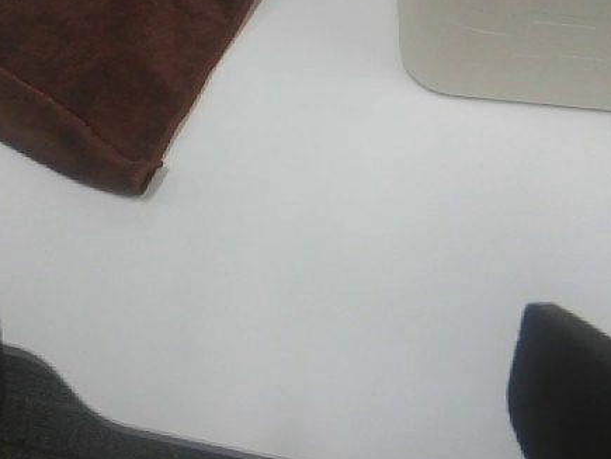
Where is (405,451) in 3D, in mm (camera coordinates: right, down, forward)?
(44, 98, 329)

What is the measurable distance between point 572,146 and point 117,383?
0.961 ft

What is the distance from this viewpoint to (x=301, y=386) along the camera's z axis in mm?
336

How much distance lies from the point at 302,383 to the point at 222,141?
5.65 inches

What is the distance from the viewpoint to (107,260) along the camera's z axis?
35.1 centimetres

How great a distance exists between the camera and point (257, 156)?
0.395 m

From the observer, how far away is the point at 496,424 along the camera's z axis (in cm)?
34.2

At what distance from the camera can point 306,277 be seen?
36.3cm

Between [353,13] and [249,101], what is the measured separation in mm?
105

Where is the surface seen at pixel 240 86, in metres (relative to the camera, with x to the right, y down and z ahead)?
(-0.039, -0.086, 0.417)

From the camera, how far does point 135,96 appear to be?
396 millimetres

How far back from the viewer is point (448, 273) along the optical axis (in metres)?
0.377

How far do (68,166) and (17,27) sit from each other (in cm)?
10.4

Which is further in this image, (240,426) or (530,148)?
(530,148)

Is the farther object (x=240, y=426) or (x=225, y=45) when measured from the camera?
(x=225, y=45)

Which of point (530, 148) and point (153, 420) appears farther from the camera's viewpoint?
point (530, 148)

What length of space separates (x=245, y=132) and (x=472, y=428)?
7.63 inches

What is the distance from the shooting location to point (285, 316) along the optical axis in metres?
0.351

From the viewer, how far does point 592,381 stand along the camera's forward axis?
0.334 ft

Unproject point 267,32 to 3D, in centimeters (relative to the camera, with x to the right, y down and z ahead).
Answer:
(-2.4, -12.6, 44.1)

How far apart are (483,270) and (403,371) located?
7.4 centimetres
